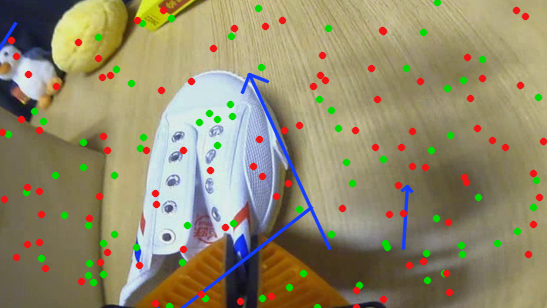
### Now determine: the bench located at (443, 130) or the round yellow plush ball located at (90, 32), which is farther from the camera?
The round yellow plush ball sits farther back.

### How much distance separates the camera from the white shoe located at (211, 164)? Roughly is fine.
About 162 millimetres.

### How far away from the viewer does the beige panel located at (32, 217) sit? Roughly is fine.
About 197 millimetres.

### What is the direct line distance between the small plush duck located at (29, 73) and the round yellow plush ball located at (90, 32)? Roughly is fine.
Around 284 millimetres.

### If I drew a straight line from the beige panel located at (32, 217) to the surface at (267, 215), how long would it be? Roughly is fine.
Close to 233 millimetres.

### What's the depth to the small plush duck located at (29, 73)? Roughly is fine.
I'd estimate 455 millimetres.

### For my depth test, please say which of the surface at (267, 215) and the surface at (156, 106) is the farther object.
The surface at (156, 106) is the farther one.

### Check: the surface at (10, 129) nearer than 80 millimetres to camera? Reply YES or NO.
NO

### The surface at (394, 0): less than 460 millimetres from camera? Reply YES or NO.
YES

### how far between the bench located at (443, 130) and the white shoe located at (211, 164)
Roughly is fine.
~141 millimetres

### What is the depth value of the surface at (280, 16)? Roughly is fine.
Looks like 254 millimetres.

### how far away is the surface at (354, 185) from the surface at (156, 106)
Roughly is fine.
Approximately 235 millimetres.

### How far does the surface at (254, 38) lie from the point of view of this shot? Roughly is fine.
Looks like 260 millimetres.

